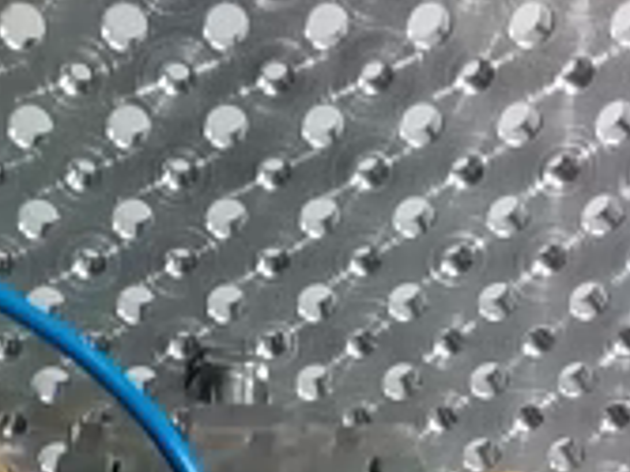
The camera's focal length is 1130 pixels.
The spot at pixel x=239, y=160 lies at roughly 238 mm from the camera.
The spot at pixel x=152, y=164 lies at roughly 236 mm from the camera.
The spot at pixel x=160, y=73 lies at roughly 229 mm from the camera.
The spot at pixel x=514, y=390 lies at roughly 264 mm from the camera.
